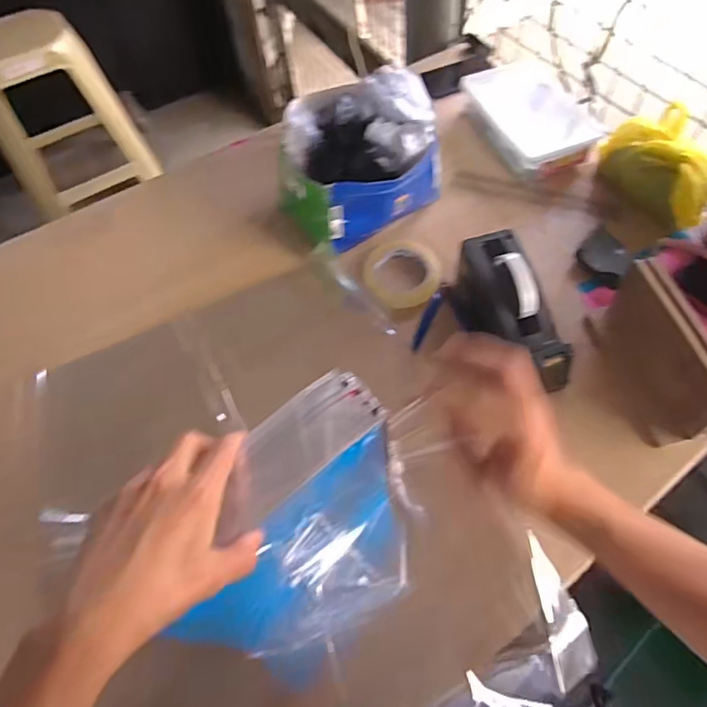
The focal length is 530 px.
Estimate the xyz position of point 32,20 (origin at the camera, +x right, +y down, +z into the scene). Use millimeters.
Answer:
(-1112, -1171, 1796)

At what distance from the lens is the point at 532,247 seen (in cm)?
78.3

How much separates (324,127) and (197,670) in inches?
29.85

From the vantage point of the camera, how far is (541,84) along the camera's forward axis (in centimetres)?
88.1

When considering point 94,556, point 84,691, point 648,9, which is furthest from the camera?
point 648,9

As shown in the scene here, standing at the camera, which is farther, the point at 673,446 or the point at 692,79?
the point at 692,79

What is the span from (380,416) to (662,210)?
0.633 m

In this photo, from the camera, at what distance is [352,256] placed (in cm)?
78.6

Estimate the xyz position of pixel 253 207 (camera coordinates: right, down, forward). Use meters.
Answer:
(-0.164, -0.250, 0.875)

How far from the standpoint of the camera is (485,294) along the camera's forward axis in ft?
2.140

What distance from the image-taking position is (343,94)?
79.0cm

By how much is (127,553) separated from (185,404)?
1.372ft

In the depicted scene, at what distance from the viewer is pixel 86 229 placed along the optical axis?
89.1 centimetres

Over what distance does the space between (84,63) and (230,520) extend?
6.675 ft

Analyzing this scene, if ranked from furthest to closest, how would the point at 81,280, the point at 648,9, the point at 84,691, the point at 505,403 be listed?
the point at 81,280 → the point at 648,9 → the point at 505,403 → the point at 84,691

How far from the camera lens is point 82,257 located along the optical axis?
91.0 centimetres

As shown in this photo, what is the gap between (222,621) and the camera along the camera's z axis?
536mm

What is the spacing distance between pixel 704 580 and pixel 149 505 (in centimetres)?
35.7

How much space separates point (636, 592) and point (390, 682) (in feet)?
1.452

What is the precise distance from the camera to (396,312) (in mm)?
766

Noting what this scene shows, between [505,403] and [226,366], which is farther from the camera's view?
[226,366]

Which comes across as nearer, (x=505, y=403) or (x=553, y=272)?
(x=505, y=403)

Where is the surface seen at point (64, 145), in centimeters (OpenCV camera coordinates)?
(-133.5, -98.9, 247.2)
